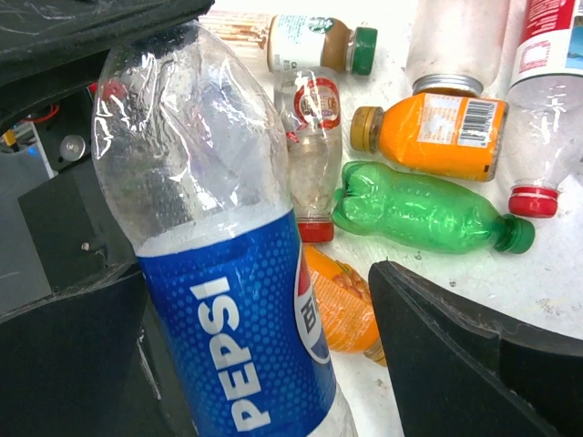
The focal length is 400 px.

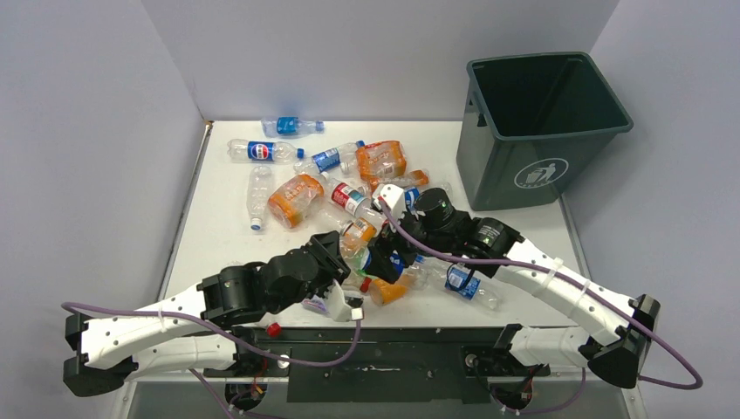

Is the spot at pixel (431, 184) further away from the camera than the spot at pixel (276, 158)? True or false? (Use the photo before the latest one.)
True
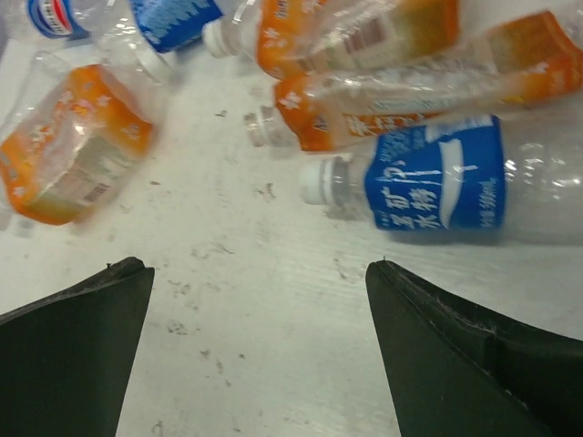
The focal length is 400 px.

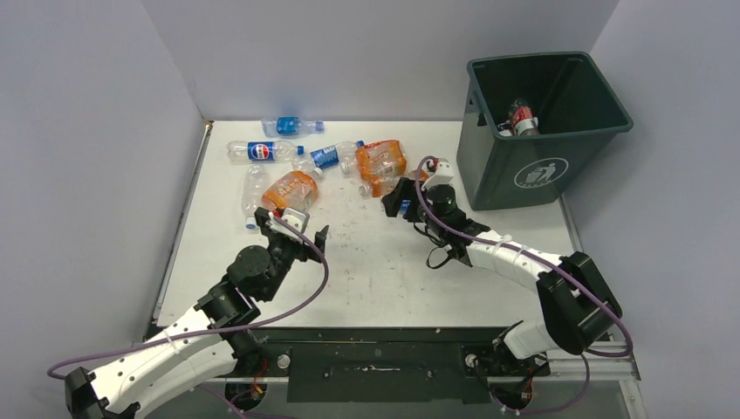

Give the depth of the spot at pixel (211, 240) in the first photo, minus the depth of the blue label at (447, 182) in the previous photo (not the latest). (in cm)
-9.9 centimetres
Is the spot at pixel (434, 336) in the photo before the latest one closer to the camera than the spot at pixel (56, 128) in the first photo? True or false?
True
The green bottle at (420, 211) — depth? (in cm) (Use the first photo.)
31.1 centimetres
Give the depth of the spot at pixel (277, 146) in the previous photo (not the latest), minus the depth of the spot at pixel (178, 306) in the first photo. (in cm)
21.7 centimetres
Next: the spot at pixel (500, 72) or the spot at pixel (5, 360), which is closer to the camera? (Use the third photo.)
The spot at pixel (5, 360)
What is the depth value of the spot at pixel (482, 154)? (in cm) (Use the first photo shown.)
29.2 centimetres
